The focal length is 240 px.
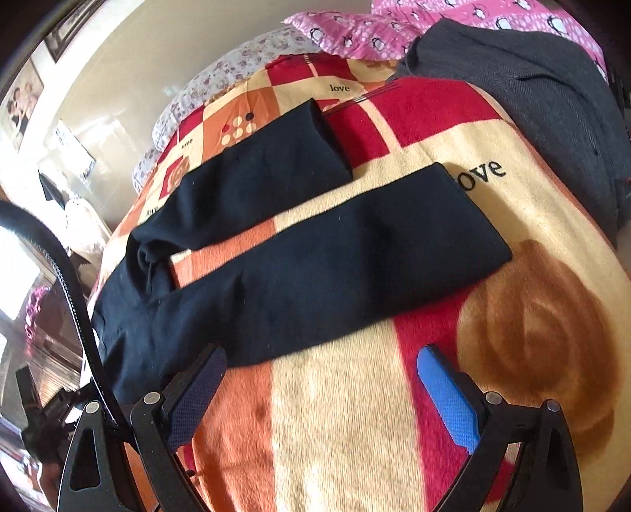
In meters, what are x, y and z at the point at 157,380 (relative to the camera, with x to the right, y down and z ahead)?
(-0.162, 0.102, 0.193)

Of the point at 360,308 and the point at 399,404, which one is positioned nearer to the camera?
the point at 399,404

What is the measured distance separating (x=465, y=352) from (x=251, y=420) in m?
0.135

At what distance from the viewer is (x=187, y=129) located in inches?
26.07

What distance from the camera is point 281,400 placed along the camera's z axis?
5.44 inches

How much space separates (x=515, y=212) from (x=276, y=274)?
189mm

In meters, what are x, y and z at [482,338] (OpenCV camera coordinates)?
(0.086, 0.030, 0.103)

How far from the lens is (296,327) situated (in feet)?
0.519

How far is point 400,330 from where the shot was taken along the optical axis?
5.14 inches

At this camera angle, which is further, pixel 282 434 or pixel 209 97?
pixel 209 97

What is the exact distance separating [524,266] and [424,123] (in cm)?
16.0

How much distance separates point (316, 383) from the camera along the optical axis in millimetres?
135

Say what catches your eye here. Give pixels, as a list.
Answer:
- dark grey garment (532, 102)

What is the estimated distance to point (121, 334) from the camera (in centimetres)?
26.8

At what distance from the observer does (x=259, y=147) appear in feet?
0.739

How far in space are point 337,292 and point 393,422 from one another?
0.281 ft

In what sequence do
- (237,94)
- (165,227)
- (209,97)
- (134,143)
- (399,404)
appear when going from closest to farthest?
(399,404), (165,227), (237,94), (209,97), (134,143)

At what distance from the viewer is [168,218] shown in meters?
0.257
